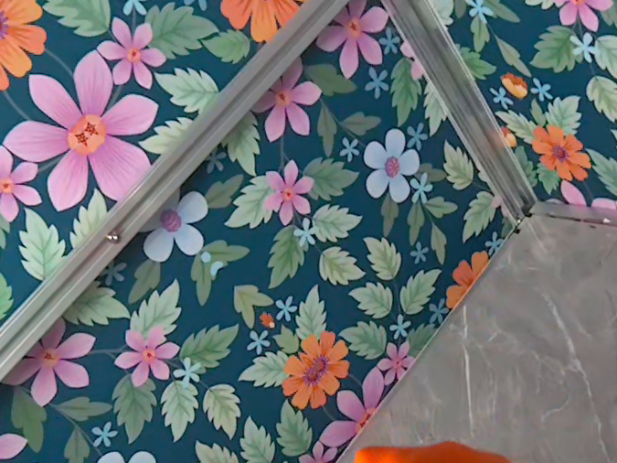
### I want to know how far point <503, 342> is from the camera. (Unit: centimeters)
About 73 centimeters from the camera.

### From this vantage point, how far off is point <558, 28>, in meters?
Roughly 0.66 meters from the viewpoint.

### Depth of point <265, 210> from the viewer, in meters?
About 0.77 meters.

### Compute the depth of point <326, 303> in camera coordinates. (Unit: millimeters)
That's 819 millimeters.

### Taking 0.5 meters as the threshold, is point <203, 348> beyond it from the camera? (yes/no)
yes

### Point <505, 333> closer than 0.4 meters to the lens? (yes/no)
no

